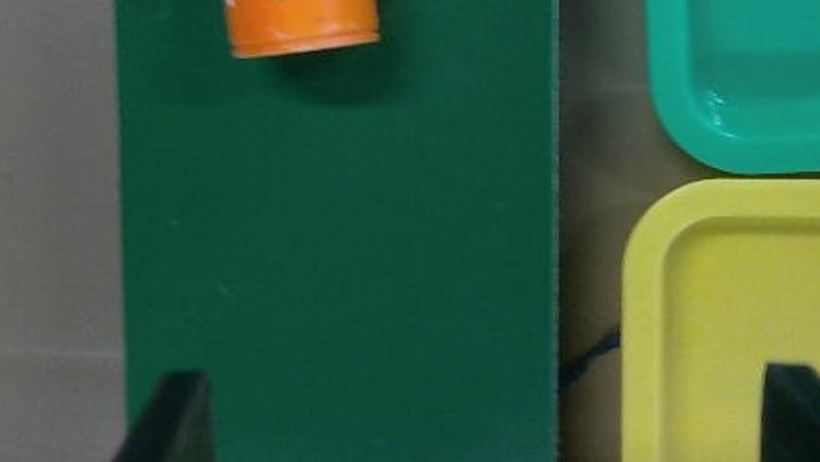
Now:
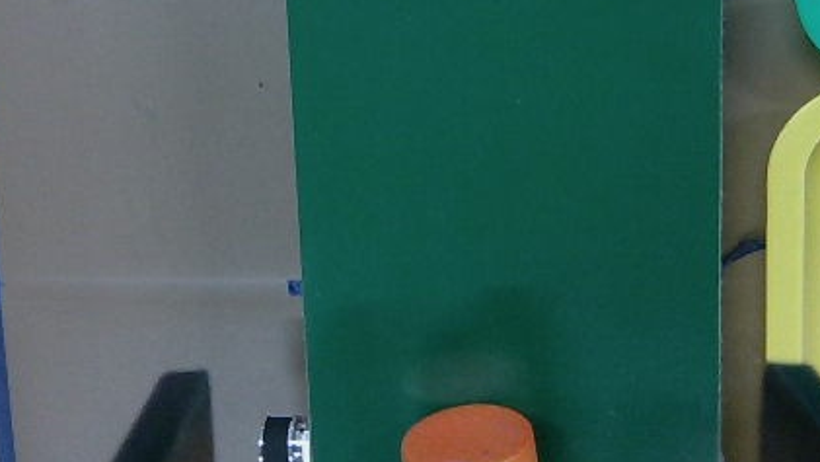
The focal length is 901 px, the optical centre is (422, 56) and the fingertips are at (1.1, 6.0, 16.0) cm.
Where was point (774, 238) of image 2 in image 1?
[627, 336]
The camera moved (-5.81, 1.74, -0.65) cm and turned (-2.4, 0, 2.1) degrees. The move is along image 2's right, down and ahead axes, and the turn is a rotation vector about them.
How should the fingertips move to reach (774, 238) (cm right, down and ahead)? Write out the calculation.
In image 1: (627, 336)
Lens distortion: small
Corrected for the turn = (627, 336) rotated by (2.4, 0, -2.1) degrees = (634, 288)
Disparity in x = 634 - 774 = -140 px
Pixels from centre = 634 - 422 = 212 px
Depth = (focal length · move right - pixels from centre · move ahead) / disparity = (901 · (-5.81) - 212 · (-0.65)) / (-140) = (-5234.81 - (-137.8)) / (-140) = -5097.01 / (-140) = 36.4 cm
Right of the camera = (x - centre x) · depth / focal length = (774 - 422) · 36.4 / 901 = 14.2 cm
Down from the camera = (y - centre y) · depth / focal length = (238 - 56) · 36.4 / 901 = 7.4 cm
Offset = (right, down, depth) - fingertips = (14.2, 7.4, 36.4) - (1.1, 6.0, 16.0) = (13.1, 1.4, 20.4) cm
Between the fingers? no
